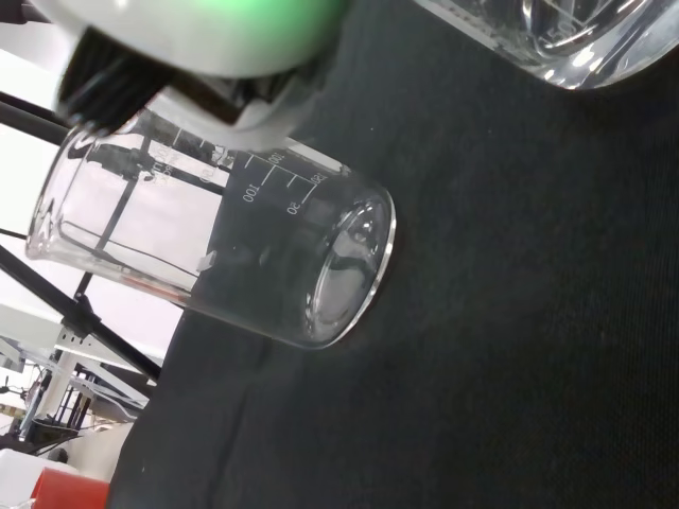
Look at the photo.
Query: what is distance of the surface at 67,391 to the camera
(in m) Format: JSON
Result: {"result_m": 3.072}
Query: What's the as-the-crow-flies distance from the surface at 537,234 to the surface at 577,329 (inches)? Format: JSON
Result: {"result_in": 1.1}
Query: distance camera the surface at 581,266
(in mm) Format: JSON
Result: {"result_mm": 126}
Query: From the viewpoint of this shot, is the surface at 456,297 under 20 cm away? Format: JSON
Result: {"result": true}
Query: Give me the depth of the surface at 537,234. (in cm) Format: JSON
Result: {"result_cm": 14.2}
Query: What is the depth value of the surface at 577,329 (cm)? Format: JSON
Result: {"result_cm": 12.0}
